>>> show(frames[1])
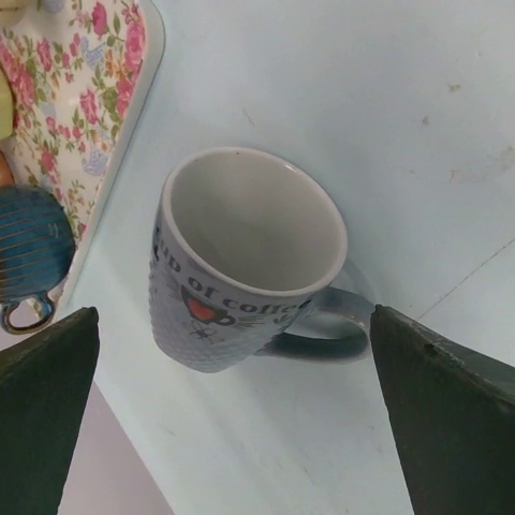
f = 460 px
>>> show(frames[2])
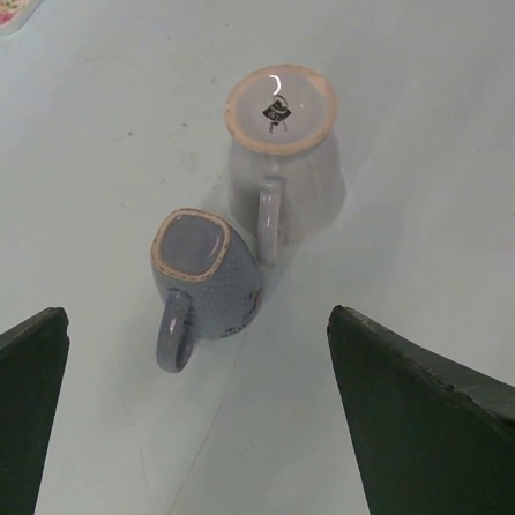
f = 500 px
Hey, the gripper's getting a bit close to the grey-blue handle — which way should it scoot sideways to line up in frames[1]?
Right.
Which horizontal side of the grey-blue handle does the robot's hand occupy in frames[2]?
Right.
